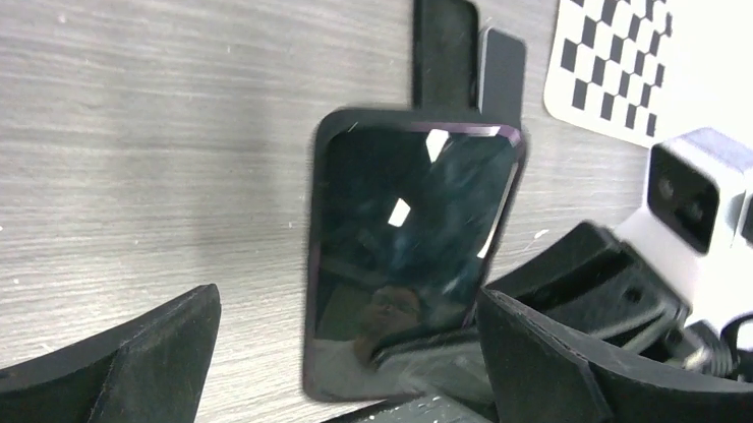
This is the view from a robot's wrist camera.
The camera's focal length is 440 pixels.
In this wrist-cam shot, is the phone at (439, 43) on the left or the right side of the fingers?
right
How far ahead of the fingertips is the phone at (439, 43), measured along the gripper's pointing direction? (Unit: centimeters) Roughly is fine. Digits only.
30
